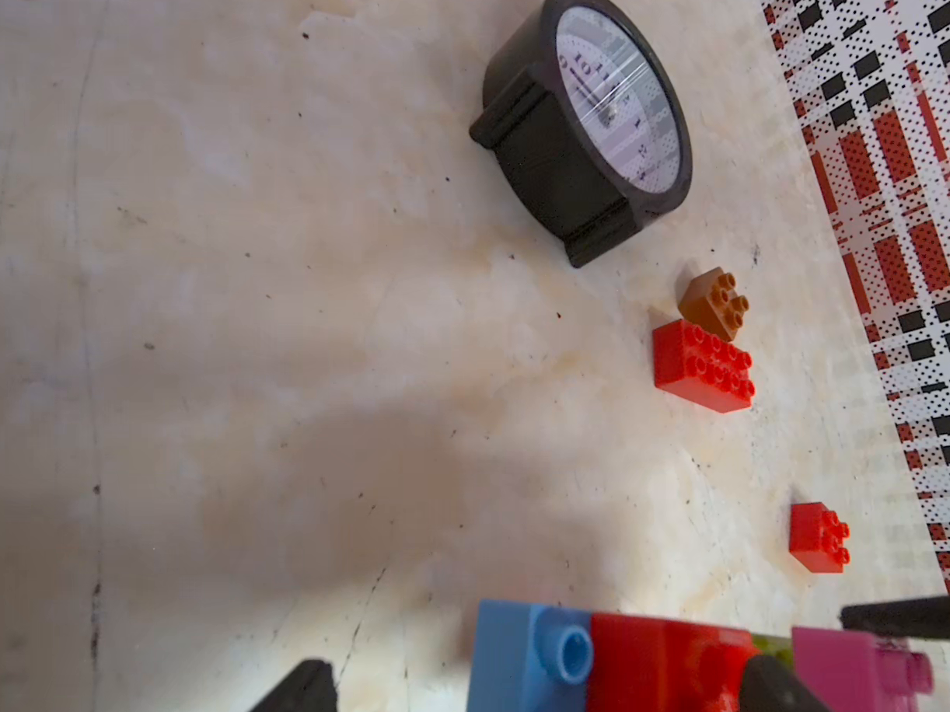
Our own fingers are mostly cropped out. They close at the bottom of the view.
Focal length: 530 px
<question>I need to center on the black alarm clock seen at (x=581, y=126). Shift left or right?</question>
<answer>Right, judging by the image.</answer>
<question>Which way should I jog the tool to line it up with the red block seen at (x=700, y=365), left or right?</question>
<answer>My answer: right.</answer>
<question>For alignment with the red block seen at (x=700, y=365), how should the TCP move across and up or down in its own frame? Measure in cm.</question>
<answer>It's 8.6 cm right and 2.4 cm down.</answer>
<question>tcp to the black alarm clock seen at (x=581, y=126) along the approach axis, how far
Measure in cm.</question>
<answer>Approximately 17.5 cm.</answer>
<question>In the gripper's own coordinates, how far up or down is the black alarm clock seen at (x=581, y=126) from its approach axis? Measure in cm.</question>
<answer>Shift 8.1 cm up.</answer>
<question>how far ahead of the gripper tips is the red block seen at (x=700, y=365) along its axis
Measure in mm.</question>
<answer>184 mm.</answer>
